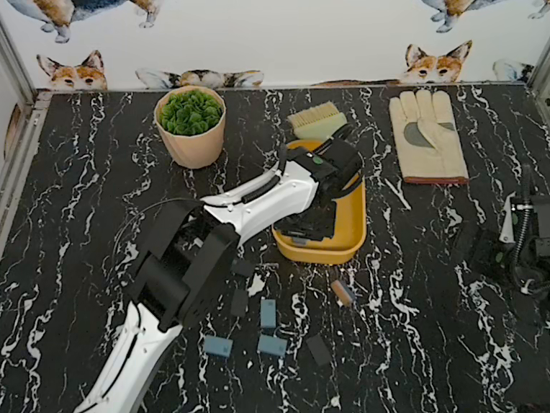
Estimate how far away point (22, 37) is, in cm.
115.4
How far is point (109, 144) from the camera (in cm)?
114.6
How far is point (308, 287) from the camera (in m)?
0.932
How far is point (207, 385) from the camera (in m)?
0.833
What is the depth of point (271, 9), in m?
1.116
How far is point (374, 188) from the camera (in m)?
1.072
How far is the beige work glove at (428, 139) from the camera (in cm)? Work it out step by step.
Physical size ≈ 12.9 cm
Edges: (398, 145), (457, 133)
Size in pixels = √((457 - 398)² + (145 - 133)²) = 60 px
Focal length ≈ 540 px
Depth = focal length × physical size / size in pixels = 540 × 12.9 / 60 = 116.1 cm
